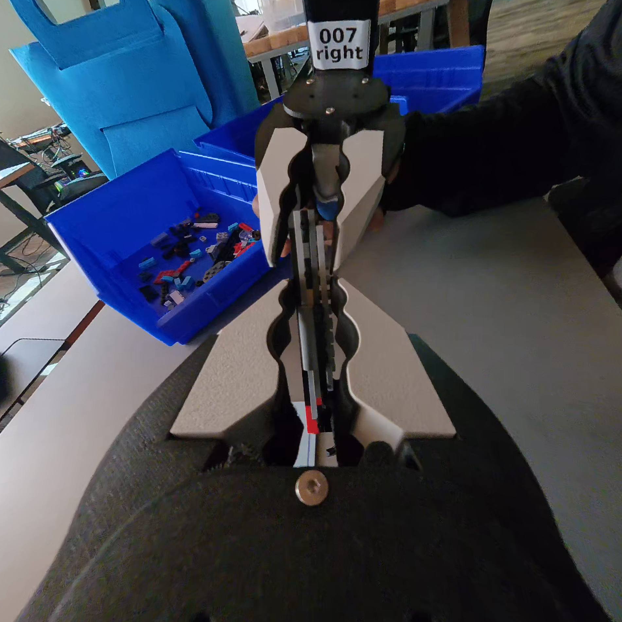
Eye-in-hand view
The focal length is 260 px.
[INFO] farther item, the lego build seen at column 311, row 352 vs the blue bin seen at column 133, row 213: blue bin
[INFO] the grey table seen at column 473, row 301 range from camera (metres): 0.252
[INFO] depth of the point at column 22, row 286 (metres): 2.233
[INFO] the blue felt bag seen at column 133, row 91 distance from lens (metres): 0.428
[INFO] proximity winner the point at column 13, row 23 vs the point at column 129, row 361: point at column 129, row 361
